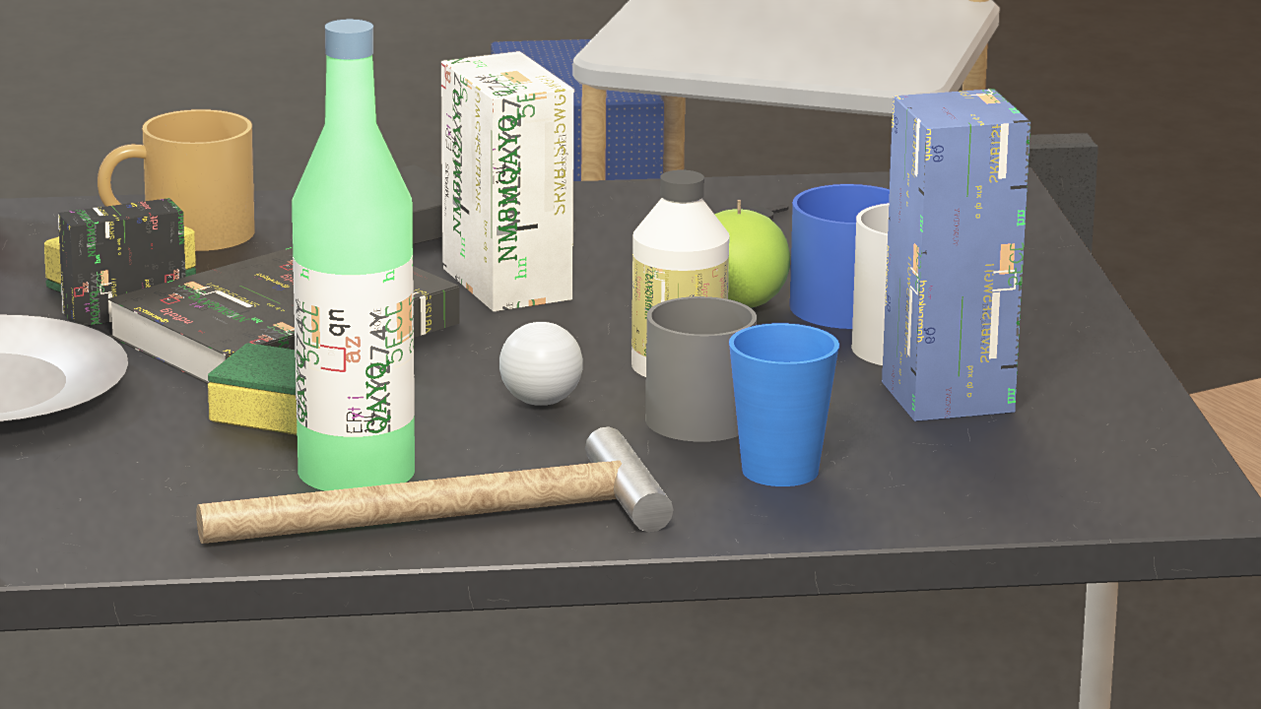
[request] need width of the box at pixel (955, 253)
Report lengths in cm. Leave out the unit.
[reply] 10
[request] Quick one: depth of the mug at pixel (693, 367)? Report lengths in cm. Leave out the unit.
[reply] 247
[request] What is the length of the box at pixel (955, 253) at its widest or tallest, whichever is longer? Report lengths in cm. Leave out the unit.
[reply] 22
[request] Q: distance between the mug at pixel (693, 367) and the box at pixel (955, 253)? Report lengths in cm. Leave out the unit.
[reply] 19
